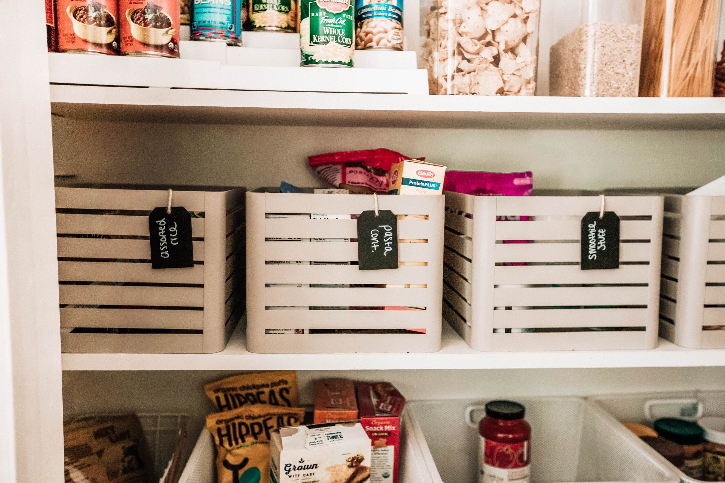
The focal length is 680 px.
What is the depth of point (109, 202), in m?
0.817
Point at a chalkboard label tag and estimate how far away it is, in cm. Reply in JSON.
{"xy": [170, 238], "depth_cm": 81.7}
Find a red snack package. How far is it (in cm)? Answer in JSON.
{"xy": [357, 168], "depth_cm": 102.0}
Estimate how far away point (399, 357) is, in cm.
85.0
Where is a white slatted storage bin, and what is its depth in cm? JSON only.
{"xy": [549, 274], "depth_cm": 84.9}
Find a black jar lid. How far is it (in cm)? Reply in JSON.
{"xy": [679, 431], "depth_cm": 102.5}
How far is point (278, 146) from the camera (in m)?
1.074
